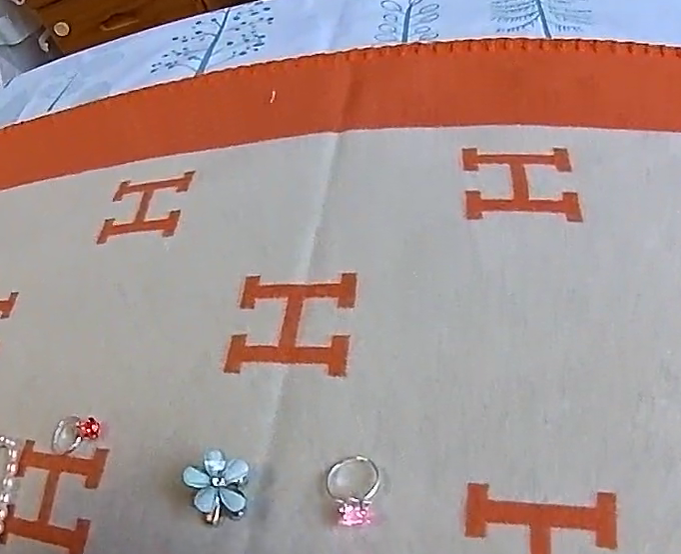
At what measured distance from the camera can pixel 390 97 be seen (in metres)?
0.30

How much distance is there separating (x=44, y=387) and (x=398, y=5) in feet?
1.01

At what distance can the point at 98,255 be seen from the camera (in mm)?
280

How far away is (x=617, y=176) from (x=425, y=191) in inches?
3.21

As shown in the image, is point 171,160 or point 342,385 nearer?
point 342,385

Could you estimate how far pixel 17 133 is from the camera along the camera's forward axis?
1.315ft

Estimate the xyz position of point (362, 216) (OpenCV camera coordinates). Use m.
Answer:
(0.009, -0.025, 0.250)

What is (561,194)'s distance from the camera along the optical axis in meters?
0.23

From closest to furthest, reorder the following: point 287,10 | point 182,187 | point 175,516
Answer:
point 175,516
point 182,187
point 287,10

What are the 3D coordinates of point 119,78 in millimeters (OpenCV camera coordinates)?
(-150, -149, 404)

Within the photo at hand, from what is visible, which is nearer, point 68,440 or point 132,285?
point 68,440

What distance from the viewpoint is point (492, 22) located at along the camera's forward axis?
0.33 metres

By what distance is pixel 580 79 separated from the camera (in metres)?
0.28

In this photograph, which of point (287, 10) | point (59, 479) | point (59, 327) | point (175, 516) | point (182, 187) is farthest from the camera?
point (287, 10)

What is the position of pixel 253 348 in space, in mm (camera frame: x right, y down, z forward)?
(-32, 26, 221)

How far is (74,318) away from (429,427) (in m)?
0.17

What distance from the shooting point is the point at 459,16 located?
34.5cm

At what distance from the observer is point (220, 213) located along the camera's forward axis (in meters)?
0.27

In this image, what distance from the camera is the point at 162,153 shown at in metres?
0.32

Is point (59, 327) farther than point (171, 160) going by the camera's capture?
No

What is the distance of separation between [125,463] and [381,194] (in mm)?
148

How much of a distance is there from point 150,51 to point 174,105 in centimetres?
10.7

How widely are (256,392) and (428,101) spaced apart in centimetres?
16.8
